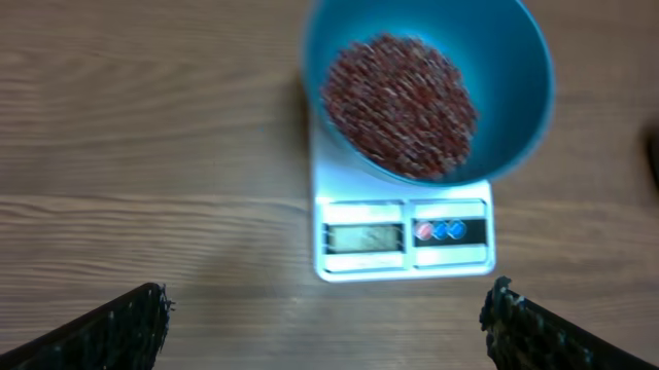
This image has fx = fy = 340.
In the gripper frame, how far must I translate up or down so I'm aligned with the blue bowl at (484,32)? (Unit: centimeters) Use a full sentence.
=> According to the wrist camera, the blue bowl sits relative to the claw's center line at 6.6 centimetres up.
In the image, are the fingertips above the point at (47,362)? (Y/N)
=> Y.
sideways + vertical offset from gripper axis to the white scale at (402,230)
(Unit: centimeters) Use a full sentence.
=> In the gripper frame, pointing the fingers straight at the white scale at (402,230) calls for a shift of 5.9 centimetres to the right and 8.2 centimetres down.
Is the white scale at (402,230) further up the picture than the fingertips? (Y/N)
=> Y.
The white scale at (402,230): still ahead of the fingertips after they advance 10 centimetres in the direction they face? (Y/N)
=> Y
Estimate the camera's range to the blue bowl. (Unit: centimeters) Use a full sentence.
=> From the lens, the blue bowl is about 26.0 centimetres away.
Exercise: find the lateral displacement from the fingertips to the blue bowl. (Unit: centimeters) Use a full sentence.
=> The left/right displacement of the blue bowl relative to the tool tip is 12.0 centimetres to the right.
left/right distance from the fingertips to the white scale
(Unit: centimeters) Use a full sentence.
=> I need to move sideways to line up with the white scale, and the move is 5.9 centimetres to the right.
